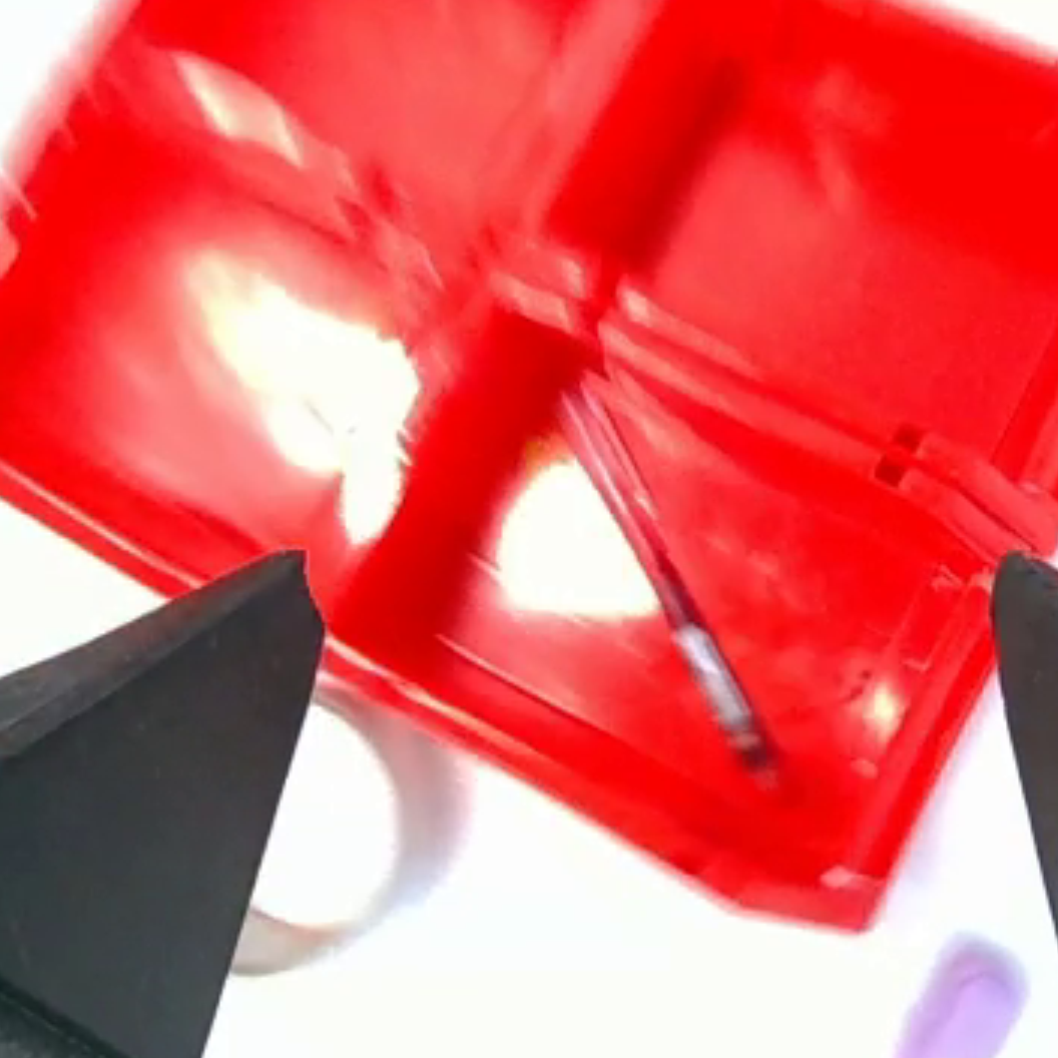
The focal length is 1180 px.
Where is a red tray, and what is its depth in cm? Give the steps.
Position in the image: (912, 232)
Endpoints: (79, 71), (1046, 555)
Span in the image = √((1046 - 79)² + (555 - 71)²) = 1081 px
Physical span ≈ 33.8 cm
Distance = focal length × physical span / span in the image = 1180 × 33.8 / 1081 = 36.9 cm
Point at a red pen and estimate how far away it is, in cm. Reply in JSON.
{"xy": [686, 623], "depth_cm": 38.2}
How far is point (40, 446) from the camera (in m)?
0.387
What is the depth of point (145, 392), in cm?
40.8
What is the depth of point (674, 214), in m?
0.413
